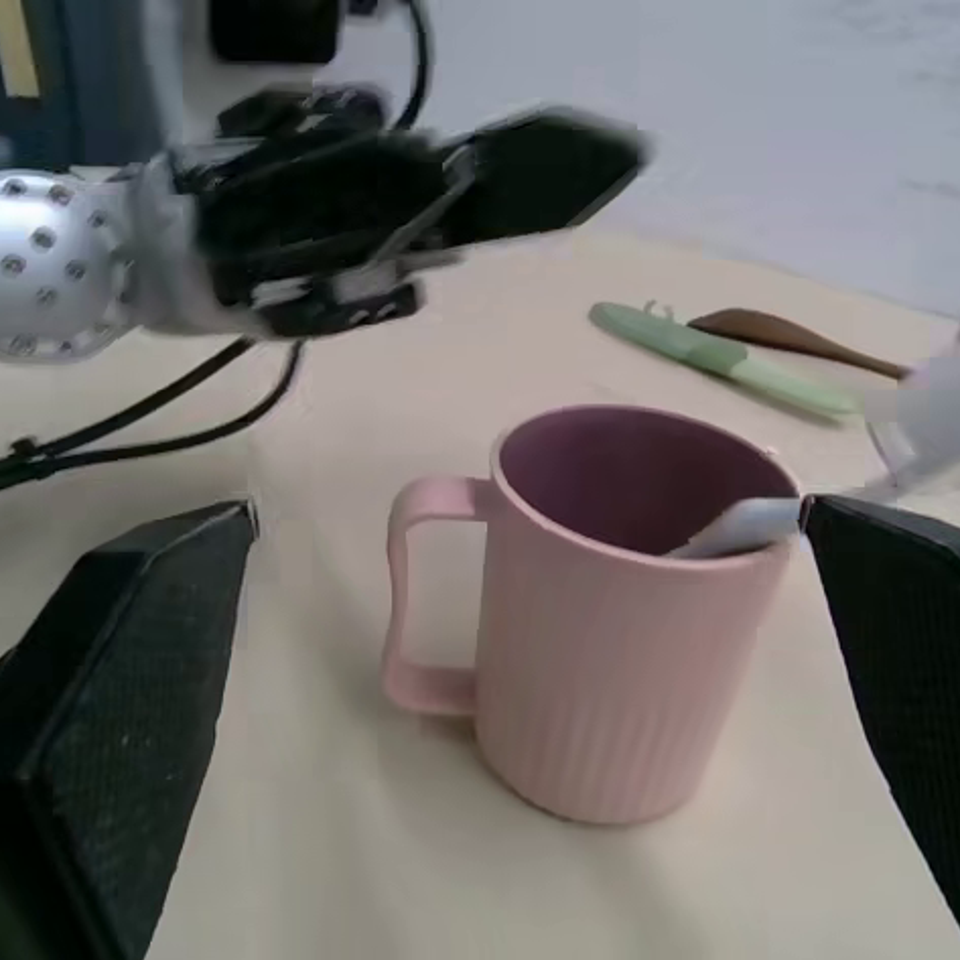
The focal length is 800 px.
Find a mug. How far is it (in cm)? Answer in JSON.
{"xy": [620, 611], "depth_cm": 18.4}
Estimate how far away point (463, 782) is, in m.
0.229
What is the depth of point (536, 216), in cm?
18.3
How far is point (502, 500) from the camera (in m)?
0.193
